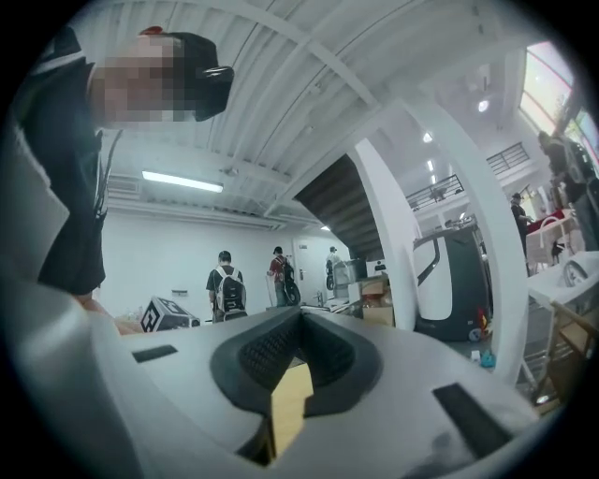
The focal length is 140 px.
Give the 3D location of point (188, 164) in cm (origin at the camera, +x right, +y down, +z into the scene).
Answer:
(-163.8, -107.8, 161.2)

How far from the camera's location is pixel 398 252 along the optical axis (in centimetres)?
125.2

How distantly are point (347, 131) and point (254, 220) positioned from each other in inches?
96.97

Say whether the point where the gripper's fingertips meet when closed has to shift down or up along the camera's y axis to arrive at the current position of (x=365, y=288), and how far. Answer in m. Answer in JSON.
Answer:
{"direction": "down", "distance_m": 0.639}

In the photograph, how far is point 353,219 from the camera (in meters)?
2.69

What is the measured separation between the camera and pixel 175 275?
6.932 ft

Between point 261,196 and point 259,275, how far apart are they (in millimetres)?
1782

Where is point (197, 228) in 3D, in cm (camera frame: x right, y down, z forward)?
(-218.4, -19.0, 262.8)

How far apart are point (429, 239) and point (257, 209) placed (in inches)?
125.35

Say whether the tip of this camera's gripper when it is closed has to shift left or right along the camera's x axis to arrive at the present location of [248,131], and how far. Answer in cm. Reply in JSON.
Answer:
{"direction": "left", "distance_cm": 61.9}

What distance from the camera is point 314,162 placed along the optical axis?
1.76 metres

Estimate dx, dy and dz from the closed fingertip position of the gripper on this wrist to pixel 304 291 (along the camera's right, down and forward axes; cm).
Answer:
(12.7, 145.3, 369.4)

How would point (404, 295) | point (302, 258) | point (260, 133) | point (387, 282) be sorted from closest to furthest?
point (404, 295)
point (260, 133)
point (387, 282)
point (302, 258)

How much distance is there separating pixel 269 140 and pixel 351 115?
104.5 centimetres

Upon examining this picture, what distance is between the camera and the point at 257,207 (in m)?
3.17

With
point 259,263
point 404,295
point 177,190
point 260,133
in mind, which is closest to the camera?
point 404,295

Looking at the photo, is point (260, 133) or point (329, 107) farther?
point (260, 133)

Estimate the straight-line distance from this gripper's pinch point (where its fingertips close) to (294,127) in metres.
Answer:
1.94

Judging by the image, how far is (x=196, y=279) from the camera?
2.34 metres

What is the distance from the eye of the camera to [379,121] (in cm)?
114.1

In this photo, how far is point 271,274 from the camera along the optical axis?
2.90m

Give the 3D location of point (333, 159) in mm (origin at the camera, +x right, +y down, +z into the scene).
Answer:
(447, -1051, 1732)

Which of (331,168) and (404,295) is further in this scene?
(331,168)

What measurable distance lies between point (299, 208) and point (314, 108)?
6.565ft

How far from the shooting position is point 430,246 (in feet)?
3.48

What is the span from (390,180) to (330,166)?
1370 mm

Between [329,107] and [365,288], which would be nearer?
[329,107]
